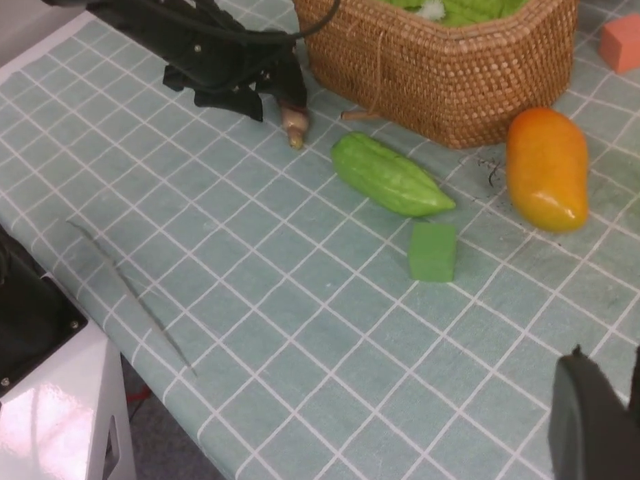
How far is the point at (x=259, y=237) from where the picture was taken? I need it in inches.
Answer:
Seen from the camera, the point at (x=259, y=237) lies at a depth of 23 inches.
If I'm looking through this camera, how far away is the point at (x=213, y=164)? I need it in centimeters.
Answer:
The estimated depth of the point at (x=213, y=164) from the camera is 66 centimeters.
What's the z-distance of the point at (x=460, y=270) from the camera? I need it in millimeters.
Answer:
The z-distance from the camera to the point at (x=460, y=270) is 508 millimeters.
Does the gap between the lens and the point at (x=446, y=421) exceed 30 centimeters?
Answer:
Yes
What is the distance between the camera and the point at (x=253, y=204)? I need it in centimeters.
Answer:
The point at (x=253, y=204) is at a depth of 61 centimeters.
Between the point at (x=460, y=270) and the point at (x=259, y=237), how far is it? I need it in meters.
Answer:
The point at (x=460, y=270) lies at a distance from the point at (x=259, y=237) of about 0.19 meters.
